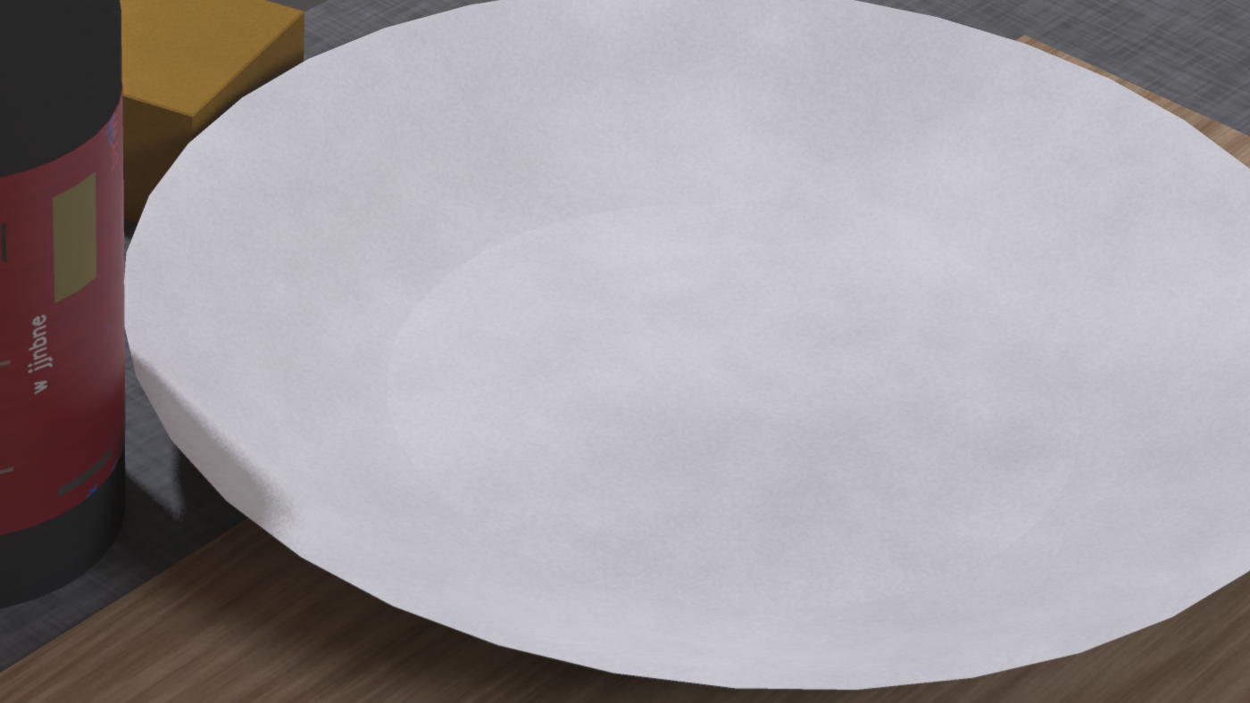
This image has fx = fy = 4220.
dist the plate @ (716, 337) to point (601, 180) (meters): 0.050
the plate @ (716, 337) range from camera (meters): 0.747
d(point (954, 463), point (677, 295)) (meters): 0.066
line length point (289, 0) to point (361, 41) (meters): 1.367
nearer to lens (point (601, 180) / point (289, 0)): point (601, 180)
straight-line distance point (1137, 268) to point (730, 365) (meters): 0.078
